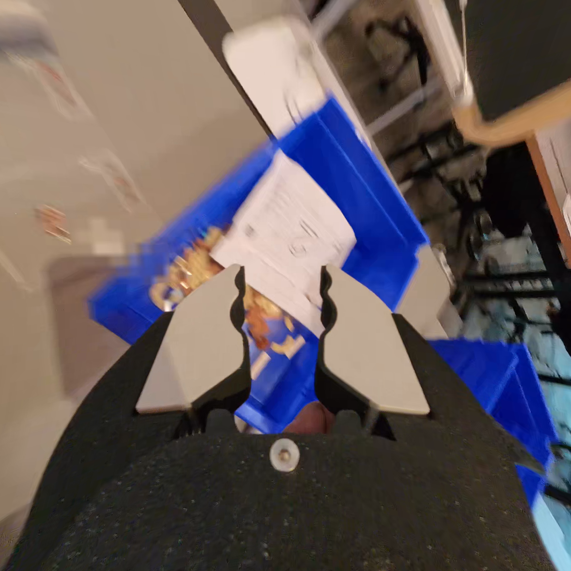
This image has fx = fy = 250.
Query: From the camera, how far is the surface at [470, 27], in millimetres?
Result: About 240 mm
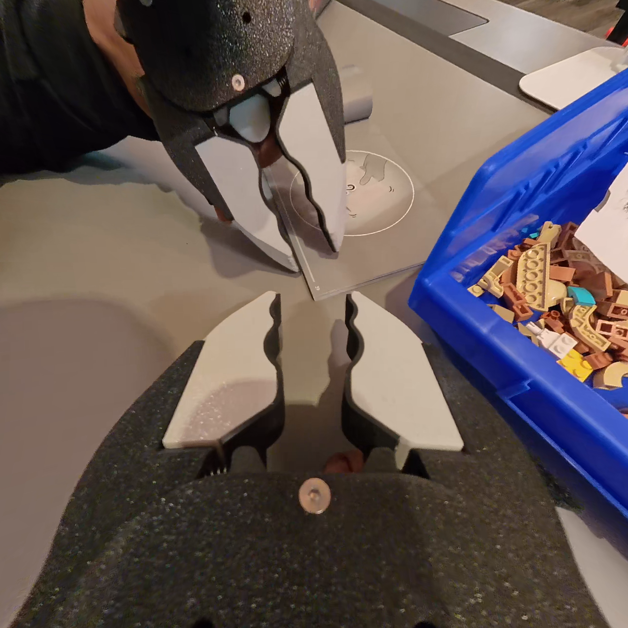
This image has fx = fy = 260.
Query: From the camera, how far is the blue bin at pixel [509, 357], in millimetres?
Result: About 113 mm
